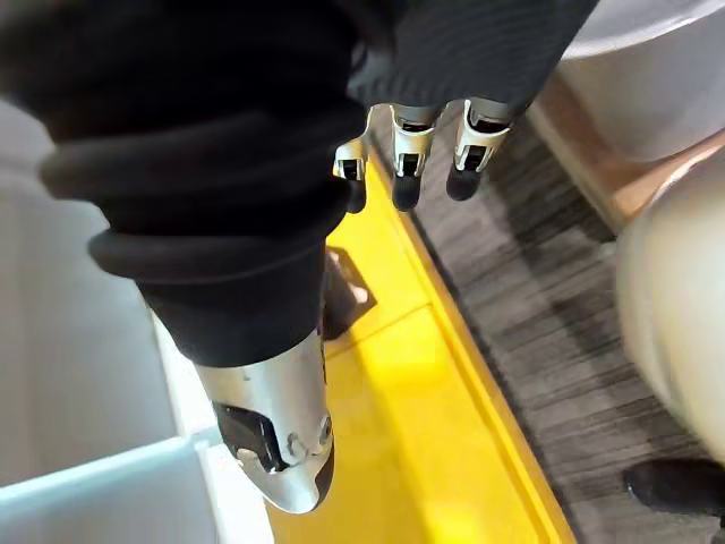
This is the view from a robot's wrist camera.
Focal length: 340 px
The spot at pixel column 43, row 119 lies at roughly 47 mm from the camera.
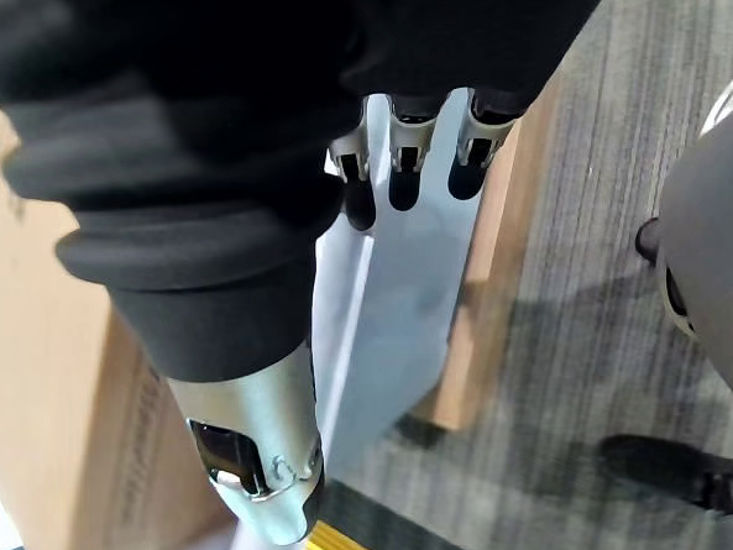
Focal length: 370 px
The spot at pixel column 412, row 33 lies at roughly 56 mm from the camera.
